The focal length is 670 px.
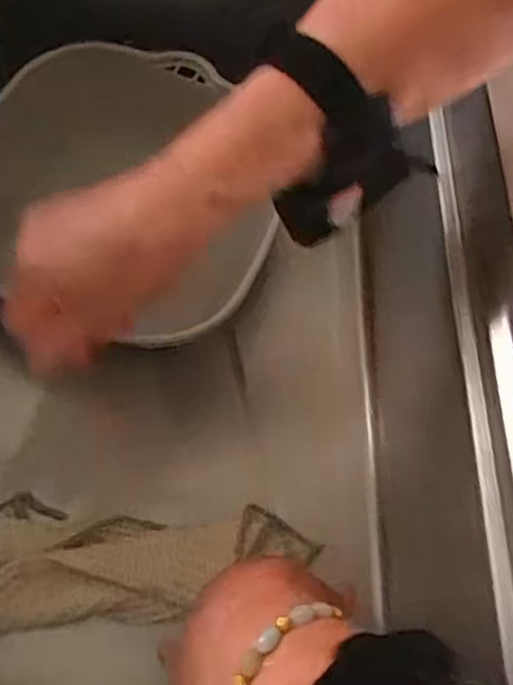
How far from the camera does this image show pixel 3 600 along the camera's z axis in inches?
16.82

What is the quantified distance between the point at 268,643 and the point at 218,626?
0.029 m

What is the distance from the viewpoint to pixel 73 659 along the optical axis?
42.8 cm

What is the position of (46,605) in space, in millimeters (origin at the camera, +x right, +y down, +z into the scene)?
(-135, 162, 430)

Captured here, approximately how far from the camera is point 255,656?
23.3 cm

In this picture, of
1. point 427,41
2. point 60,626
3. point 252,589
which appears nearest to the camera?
point 252,589

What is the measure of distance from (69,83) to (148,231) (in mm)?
300

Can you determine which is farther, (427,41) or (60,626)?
(60,626)

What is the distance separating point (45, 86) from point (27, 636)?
403 mm

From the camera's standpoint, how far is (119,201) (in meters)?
0.292

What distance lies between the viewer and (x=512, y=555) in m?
0.322

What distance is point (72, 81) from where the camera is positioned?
51.8 cm

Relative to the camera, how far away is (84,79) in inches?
20.45

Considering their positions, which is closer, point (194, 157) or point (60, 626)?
point (194, 157)

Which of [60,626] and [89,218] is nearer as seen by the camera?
[89,218]

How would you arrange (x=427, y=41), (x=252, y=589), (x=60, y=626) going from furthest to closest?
(x=60, y=626)
(x=427, y=41)
(x=252, y=589)

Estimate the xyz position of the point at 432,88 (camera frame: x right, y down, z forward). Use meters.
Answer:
(0.080, -0.119, 0.309)

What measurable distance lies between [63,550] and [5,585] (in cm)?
4.4

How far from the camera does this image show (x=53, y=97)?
1.711 feet

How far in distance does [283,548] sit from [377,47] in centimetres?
32.0

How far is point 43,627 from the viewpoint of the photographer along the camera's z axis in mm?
432

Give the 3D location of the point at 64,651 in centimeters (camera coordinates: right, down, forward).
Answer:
(-12.2, 18.9, 43.0)

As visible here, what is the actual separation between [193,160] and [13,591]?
30.6cm
